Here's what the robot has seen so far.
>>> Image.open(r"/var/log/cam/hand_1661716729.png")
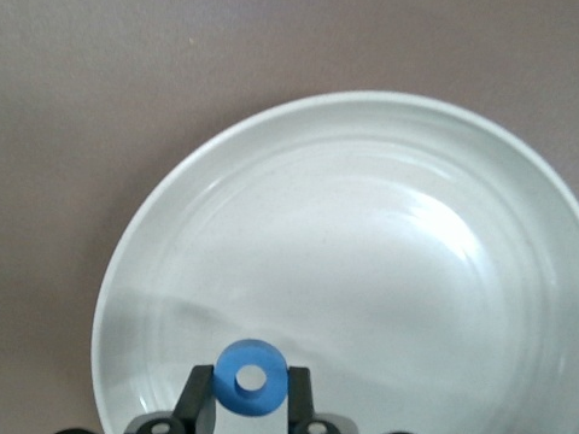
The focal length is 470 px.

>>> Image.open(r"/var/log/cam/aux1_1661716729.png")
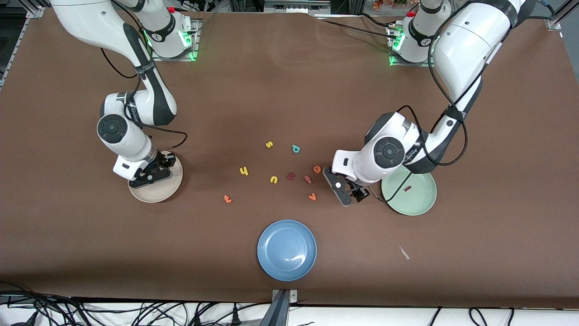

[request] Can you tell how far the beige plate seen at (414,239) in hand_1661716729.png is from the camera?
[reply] 19.0 centimeters
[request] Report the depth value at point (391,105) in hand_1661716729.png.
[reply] 16.4 centimeters
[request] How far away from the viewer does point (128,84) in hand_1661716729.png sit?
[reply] 17.9 centimeters
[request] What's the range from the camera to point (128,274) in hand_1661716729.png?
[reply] 16.7 centimeters
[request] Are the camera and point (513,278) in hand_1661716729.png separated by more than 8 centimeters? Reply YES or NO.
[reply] YES
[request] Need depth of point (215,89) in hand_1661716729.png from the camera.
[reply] 18.2 centimeters
